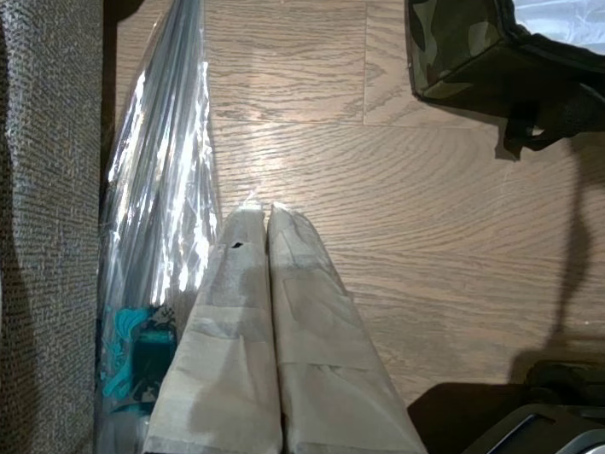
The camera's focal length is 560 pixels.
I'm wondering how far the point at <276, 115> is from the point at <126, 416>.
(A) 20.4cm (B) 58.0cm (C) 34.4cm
(C)
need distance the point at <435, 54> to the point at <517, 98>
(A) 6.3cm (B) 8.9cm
(B)
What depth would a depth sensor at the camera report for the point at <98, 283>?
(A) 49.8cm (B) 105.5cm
(A)
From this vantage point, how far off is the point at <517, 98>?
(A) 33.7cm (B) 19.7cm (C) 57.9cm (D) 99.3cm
(C)
